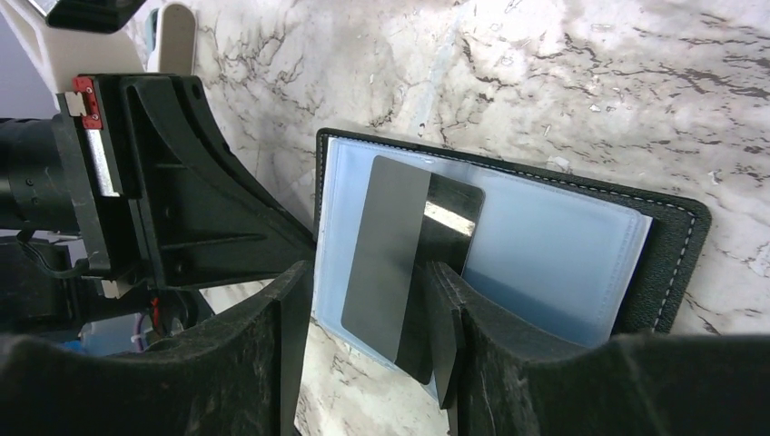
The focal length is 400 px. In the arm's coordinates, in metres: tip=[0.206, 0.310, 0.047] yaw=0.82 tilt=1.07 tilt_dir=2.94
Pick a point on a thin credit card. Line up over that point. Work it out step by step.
Thin credit card: at (420, 213)
Spot straight below the gripper: (404, 263)
Gap right in the picture ≈ 0.009 m
Gap up in the picture ≈ 0.021 m
Picture right, in the arm's axes = (cos(yaw), sin(yaw)) = (cos(0.82), sin(0.82)) = (0.682, 0.731)
Picture up, in the arm's axes = (-sin(yaw), cos(yaw)) = (-0.731, 0.682)
Move = gap right * picture right + gap up * picture up = 0.009 * (0.682, 0.731) + 0.021 * (-0.731, 0.682) = (-0.009, 0.021) m
Target = tip + move = (0.206, 0.310) + (-0.009, 0.021) = (0.197, 0.331) m
Distance to move = sqrt((-0.009)^2 + 0.021^2) = 0.023 m
Lined up before moving (within 0.02 m)? 0.023 >= 0.02, so no
